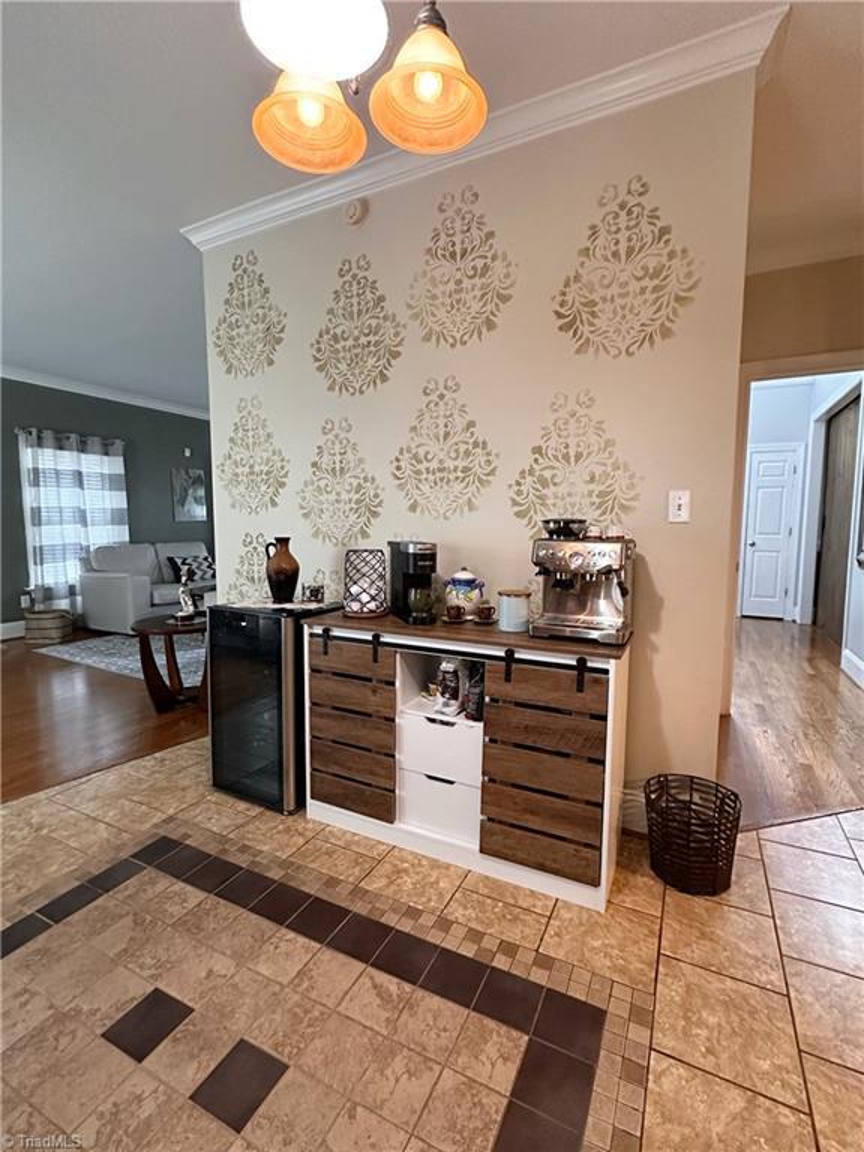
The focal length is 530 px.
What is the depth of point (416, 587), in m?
2.15
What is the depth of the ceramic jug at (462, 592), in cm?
212.1
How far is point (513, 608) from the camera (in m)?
1.91
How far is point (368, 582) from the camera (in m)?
2.24
